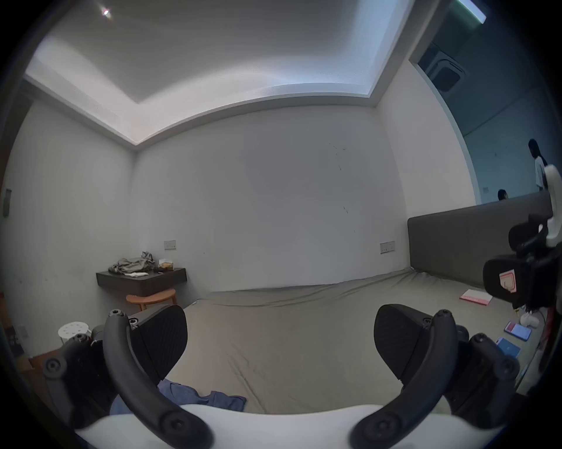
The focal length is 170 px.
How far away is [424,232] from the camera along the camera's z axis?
1.077 meters

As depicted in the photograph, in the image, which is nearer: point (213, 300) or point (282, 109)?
point (213, 300)

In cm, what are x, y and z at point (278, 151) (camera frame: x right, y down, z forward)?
(-2.6, -71.1, 150.5)

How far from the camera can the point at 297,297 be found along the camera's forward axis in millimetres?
1171

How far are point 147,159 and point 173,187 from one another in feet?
2.425

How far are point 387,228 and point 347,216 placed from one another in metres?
0.428

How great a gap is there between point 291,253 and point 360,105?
1.843 m

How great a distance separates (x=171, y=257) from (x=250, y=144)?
1447mm

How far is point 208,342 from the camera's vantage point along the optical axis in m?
0.627

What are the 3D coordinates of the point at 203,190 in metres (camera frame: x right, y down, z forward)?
(-0.780, -0.352, 1.535)

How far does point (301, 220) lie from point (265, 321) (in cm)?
88.9

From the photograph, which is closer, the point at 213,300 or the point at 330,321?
the point at 330,321

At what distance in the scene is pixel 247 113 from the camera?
1.564 meters

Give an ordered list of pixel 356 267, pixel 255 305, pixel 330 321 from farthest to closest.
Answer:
pixel 356 267
pixel 255 305
pixel 330 321

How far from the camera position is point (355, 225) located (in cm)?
141.2

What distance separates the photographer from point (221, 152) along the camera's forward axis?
154.9 cm

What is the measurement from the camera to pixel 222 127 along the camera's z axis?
1573 mm

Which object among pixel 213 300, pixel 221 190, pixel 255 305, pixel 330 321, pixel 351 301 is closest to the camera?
pixel 330 321

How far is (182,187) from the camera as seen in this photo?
155.5 cm

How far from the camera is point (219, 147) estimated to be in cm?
155.5

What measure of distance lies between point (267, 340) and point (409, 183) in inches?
67.75

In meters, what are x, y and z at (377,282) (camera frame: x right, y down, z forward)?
(0.796, 0.477, 1.173)
